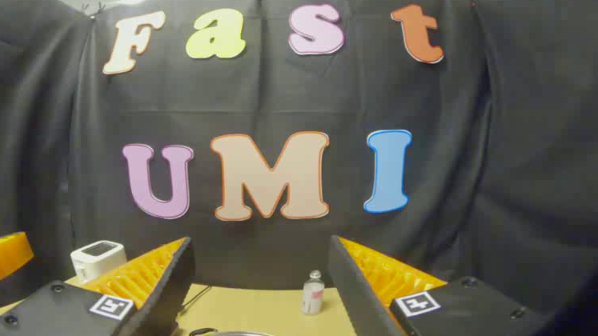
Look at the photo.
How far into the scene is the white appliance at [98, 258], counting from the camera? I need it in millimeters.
549 mm
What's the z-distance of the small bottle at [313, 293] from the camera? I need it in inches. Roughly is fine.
26 in
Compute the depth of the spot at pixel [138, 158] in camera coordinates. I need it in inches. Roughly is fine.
30 in
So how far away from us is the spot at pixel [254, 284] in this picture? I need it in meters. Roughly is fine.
0.82 m
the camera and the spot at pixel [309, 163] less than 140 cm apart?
yep
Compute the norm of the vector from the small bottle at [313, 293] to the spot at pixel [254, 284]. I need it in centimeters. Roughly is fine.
25 cm
